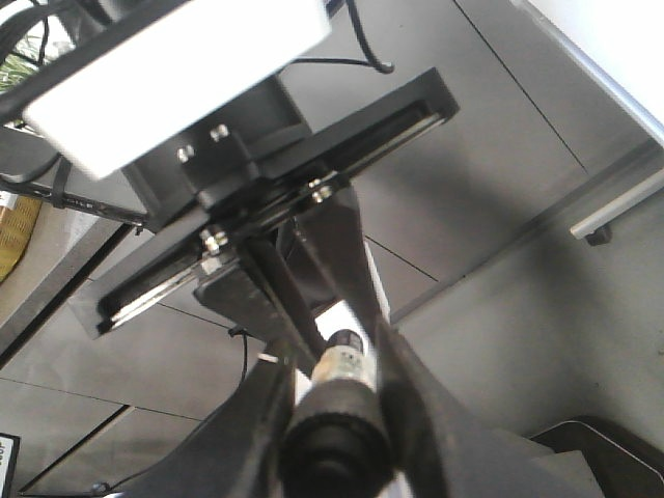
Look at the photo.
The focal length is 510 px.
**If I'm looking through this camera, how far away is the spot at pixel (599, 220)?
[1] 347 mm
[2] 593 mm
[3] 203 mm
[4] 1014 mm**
[4]

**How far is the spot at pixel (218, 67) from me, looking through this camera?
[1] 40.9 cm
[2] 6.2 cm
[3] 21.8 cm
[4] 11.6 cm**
[4]

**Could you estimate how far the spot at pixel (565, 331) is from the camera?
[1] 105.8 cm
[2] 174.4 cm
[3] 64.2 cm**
[1]

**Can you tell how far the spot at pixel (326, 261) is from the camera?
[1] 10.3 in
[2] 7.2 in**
[2]

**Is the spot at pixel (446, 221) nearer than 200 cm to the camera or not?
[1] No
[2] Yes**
[2]

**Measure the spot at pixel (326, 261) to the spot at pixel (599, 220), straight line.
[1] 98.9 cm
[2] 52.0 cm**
[1]

